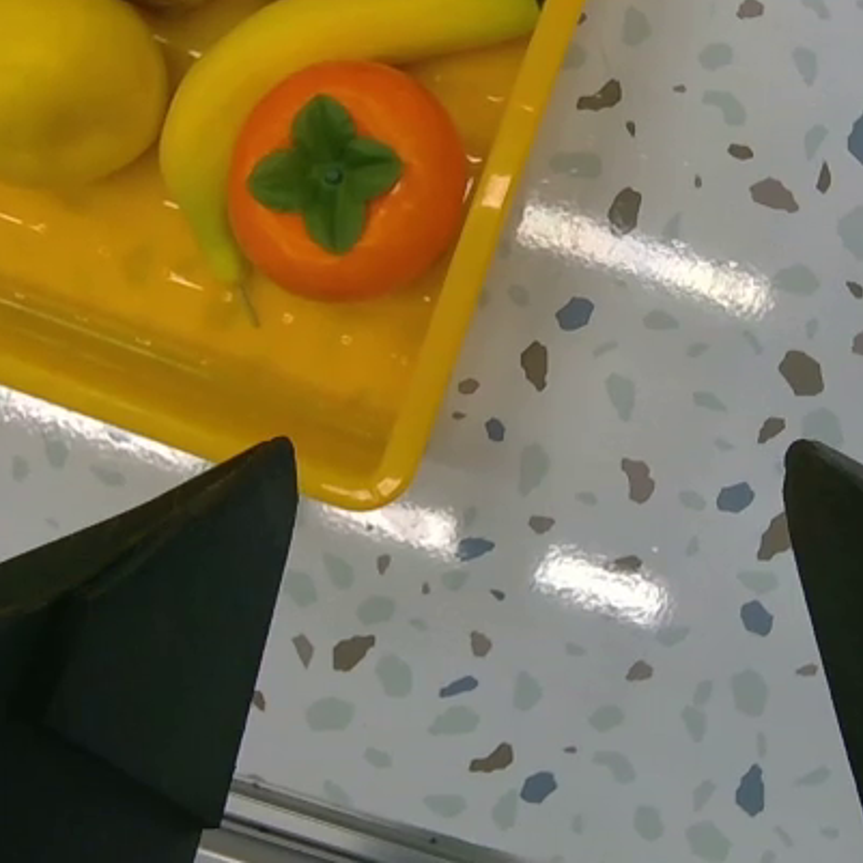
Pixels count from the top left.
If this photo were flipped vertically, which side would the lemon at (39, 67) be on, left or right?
left
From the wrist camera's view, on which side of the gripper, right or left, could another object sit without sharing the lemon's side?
right
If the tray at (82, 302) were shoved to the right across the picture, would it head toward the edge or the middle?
the middle
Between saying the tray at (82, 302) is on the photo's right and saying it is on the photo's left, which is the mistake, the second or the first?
the first
